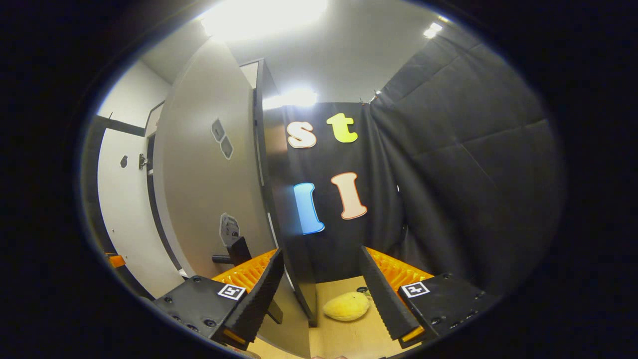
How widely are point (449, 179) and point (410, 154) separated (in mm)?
311

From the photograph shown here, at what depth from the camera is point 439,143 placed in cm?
55.1

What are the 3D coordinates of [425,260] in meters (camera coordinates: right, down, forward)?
(0.616, 0.509, 0.676)

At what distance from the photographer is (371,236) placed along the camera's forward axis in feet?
3.050

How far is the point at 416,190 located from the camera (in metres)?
0.775

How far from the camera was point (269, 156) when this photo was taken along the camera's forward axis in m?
0.340

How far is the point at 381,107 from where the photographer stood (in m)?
0.988

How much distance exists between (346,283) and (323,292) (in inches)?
5.83

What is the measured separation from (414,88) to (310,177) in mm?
841

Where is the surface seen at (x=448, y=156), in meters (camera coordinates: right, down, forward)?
(0.555, -0.129, 0.515)

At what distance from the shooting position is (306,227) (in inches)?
30.23

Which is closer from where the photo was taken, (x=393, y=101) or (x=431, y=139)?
(x=431, y=139)

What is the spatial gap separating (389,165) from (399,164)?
0.114 meters

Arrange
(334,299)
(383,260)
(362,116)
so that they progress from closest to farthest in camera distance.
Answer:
(383,260) → (334,299) → (362,116)

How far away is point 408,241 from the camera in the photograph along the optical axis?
845 millimetres

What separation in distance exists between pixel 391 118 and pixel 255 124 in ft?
2.953

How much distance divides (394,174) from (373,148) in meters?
0.257

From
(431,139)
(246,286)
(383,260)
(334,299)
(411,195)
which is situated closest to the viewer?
(246,286)

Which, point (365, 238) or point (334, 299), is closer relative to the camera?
point (334, 299)

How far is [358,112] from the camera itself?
1172mm

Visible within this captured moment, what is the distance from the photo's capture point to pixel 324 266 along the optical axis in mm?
821

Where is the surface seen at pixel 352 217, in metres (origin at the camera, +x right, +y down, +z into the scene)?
(0.193, 0.235, 0.922)

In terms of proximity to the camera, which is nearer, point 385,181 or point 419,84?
point 419,84
